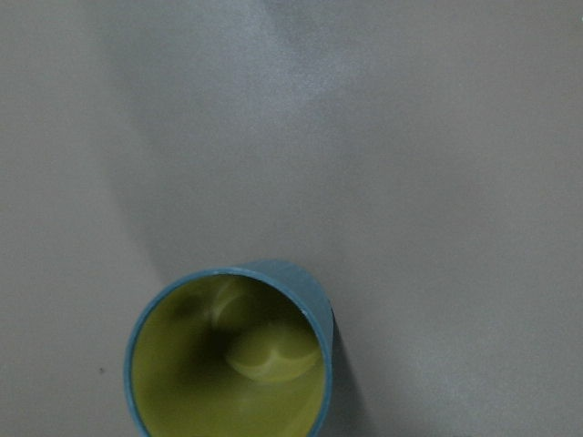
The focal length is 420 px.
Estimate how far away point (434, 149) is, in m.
0.25
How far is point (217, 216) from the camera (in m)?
0.27
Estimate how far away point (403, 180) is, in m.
0.25
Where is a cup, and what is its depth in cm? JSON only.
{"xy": [230, 352], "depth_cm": 25.6}
